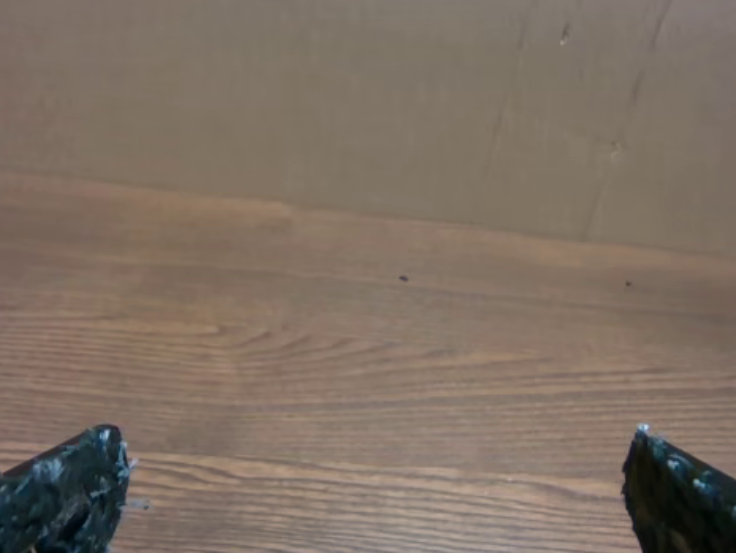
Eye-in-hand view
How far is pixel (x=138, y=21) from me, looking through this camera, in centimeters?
53.0 centimeters
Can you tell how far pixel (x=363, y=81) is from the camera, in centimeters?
55.9 centimeters
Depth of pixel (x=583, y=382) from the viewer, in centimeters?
39.7 centimeters
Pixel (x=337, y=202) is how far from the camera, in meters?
0.625 meters
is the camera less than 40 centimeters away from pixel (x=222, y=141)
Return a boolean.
false
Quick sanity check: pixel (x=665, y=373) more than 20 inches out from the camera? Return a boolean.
false
